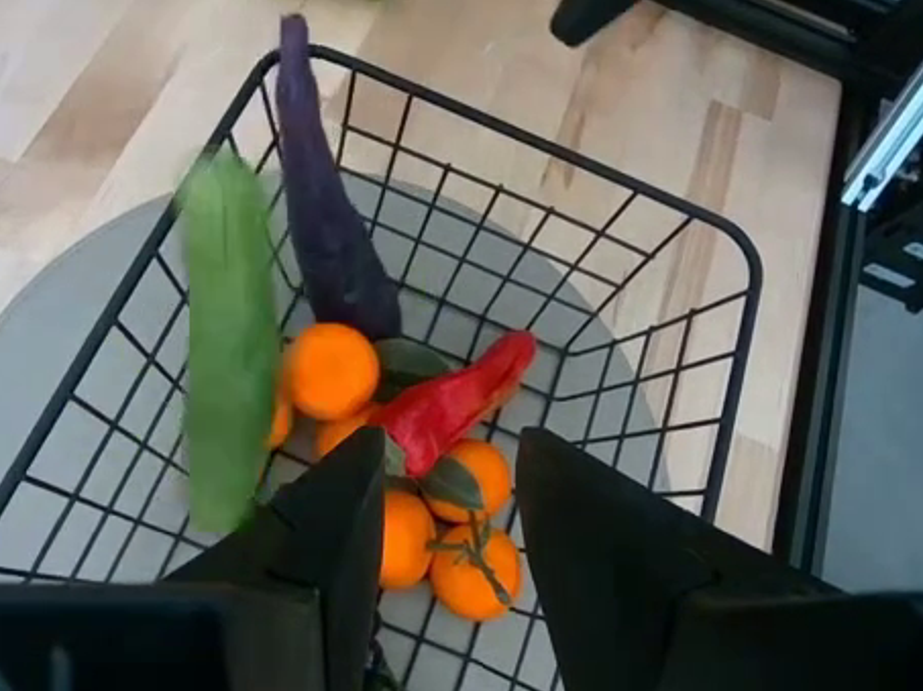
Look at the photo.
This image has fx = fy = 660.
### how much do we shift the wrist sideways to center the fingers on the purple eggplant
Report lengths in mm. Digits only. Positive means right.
-30

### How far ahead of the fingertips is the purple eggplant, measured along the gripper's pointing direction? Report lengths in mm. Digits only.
221

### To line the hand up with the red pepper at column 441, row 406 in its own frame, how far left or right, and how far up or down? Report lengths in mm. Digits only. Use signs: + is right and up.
12, -72

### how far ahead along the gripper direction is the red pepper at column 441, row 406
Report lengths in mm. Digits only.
180

